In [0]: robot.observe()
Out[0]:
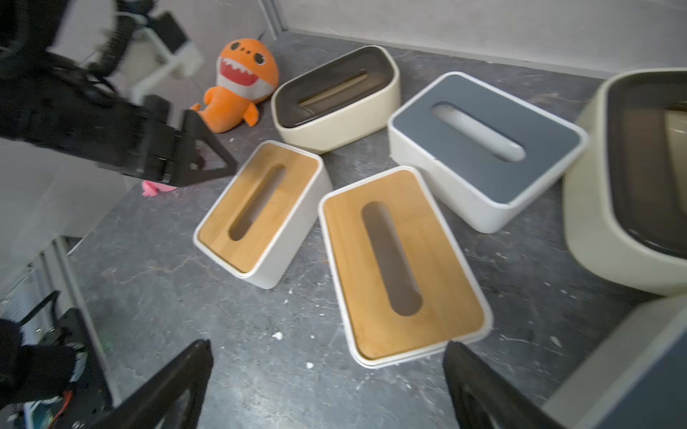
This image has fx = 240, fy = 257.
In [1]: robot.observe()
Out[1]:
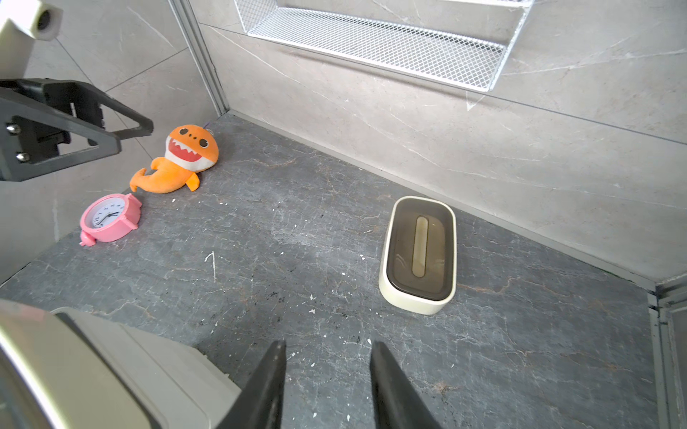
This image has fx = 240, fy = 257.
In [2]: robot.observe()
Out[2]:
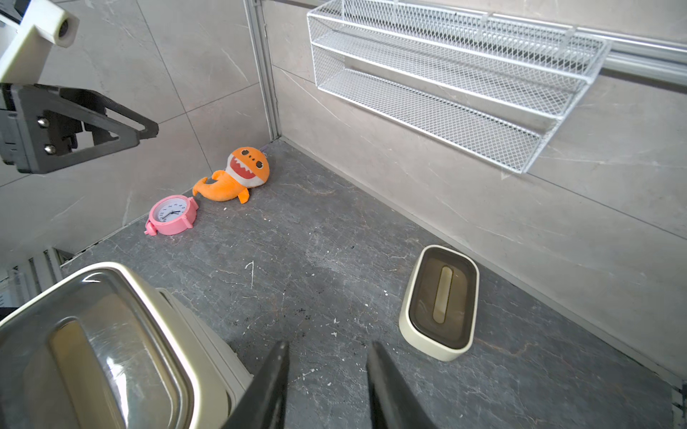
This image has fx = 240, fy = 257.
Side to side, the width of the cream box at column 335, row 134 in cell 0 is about 5 inches.
